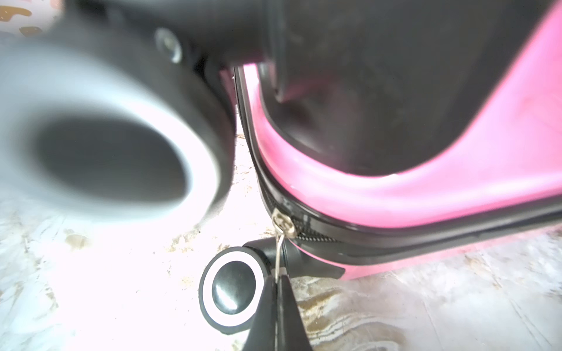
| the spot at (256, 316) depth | 0.070 m |
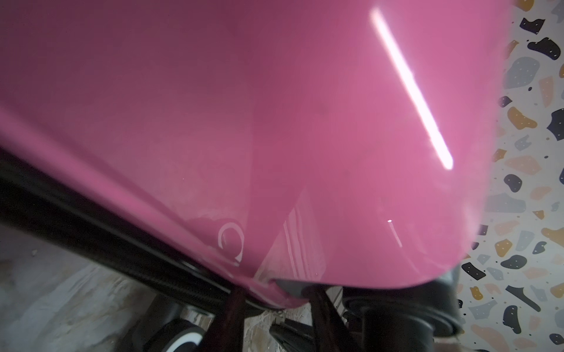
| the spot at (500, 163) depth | 0.468 m |
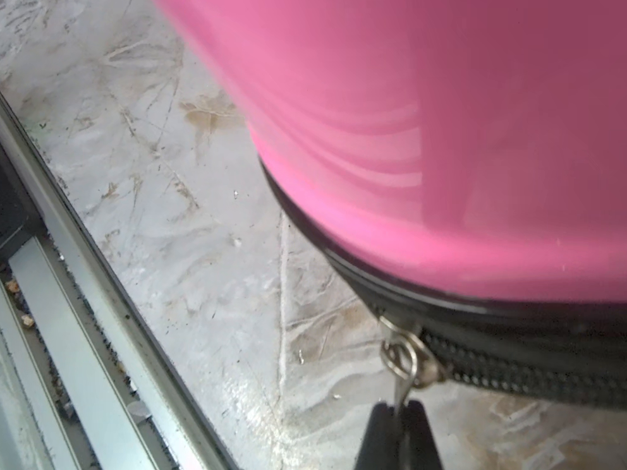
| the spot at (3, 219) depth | 0.337 m |
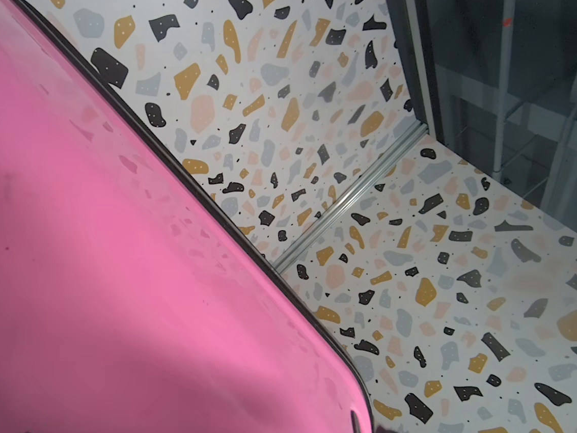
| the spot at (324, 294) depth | 0.941 m |
